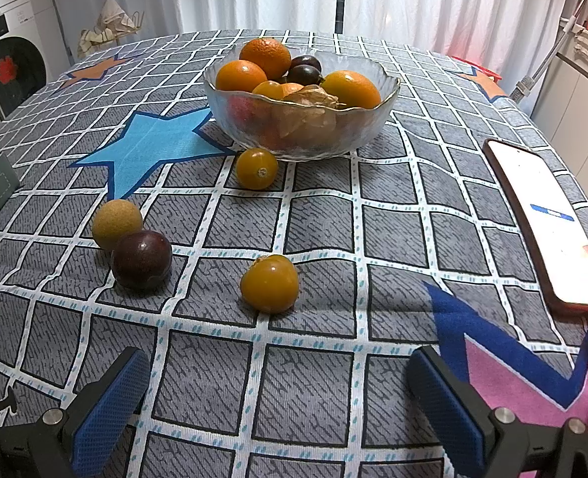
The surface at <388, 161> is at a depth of 0.192 metres.
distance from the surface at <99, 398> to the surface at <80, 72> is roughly 0.551 metres
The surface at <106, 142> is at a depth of 0.211 metres.
